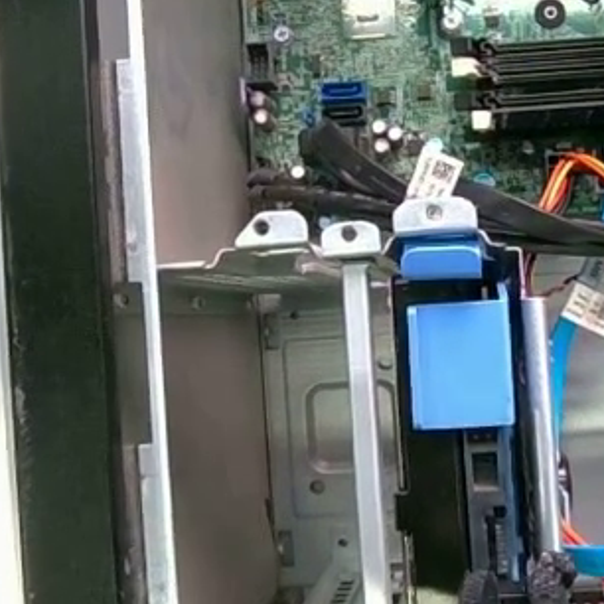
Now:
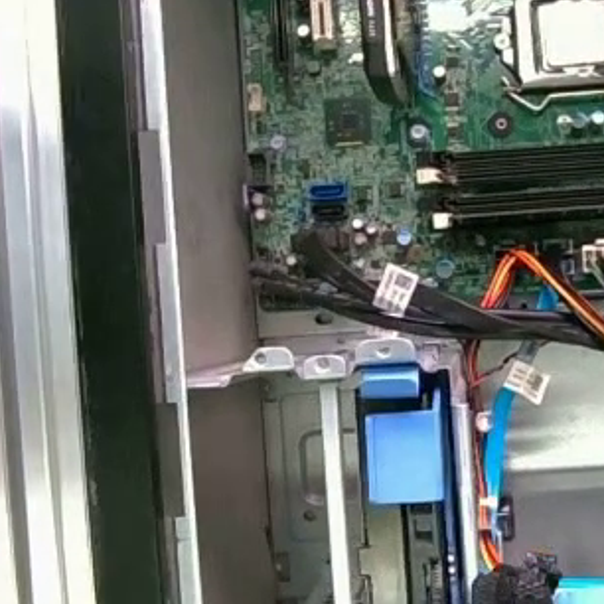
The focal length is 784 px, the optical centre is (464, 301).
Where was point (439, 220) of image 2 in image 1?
[478, 118]
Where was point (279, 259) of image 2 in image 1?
[283, 172]
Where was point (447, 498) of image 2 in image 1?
[517, 424]
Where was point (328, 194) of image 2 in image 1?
[343, 93]
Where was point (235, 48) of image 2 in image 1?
out of view
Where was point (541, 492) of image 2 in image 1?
[599, 456]
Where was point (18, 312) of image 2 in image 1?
out of view
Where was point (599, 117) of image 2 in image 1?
out of view
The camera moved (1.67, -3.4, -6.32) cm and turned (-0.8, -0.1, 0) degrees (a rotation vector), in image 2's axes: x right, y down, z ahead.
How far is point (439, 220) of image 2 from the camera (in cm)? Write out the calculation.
Same point in image 1: (478, 118)
Lens distortion: small
Corrected for the turn = (478, 118) rotated by (0.8, 0.1, 0) degrees = (479, 106)
Shift in y = 106 - 220 = -114 px
Pixels from centre = 106 - 301 = -195 px
Depth = (focal length * move down - pixels from centre * move ahead) / shift = (784 * (-3.4) - (-195) * (-6.32)) / (-114) = (-2665.6 - 1232.4) / (-114) = -3898 / (-114) = 34.2 cm
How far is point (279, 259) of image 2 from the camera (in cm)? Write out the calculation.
Same point in image 1: (283, 172)
Lens distortion: small
Corrected for the turn = (283, 172) rotated by (0.8, 0.1, 0) degrees = (284, 161)
Shift in y = 161 - 259 = -98 px
Pixels from centre = 161 - 301 = -140 px
Depth = (focal length * move down - pixels from centre * move ahead) / shift = (784 * (-3.4) - (-140) * (-6.32)) / (-98) = (-2665.6 - 884.8) / (-98) = -3550.4 / (-98) = 36.2 cm
